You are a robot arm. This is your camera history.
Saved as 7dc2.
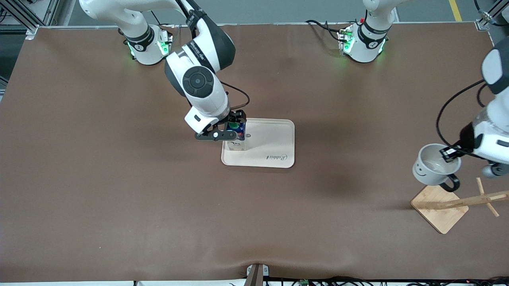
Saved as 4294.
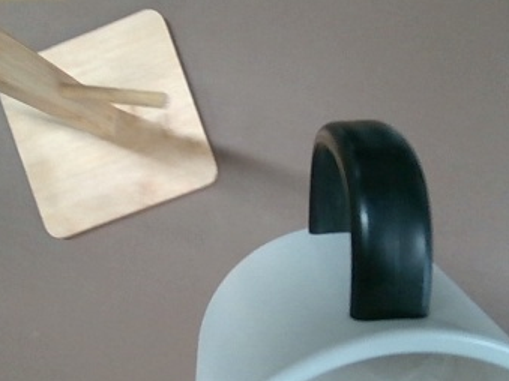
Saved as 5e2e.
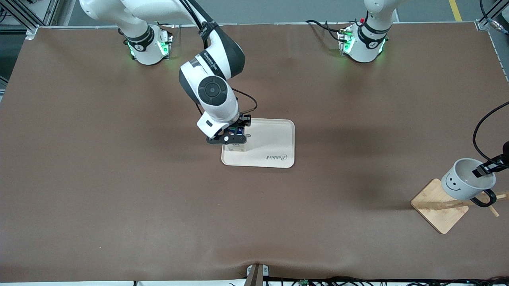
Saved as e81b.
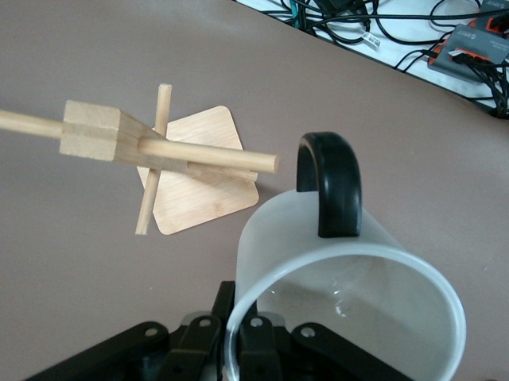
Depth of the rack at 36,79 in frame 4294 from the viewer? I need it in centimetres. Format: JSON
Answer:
{"result_cm": 33.9}
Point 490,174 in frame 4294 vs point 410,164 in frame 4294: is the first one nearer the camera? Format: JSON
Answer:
{"result": false}
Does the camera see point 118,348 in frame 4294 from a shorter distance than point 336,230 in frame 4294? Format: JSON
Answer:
{"result": false}
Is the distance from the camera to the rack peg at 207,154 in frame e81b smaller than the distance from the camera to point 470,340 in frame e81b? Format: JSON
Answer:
{"result": true}
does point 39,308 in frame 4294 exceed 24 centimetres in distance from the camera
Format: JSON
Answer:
{"result": true}
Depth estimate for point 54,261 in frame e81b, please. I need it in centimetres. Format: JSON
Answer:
{"result_cm": 47.1}
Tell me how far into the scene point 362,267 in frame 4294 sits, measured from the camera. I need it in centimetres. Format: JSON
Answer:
{"result_cm": 11.2}
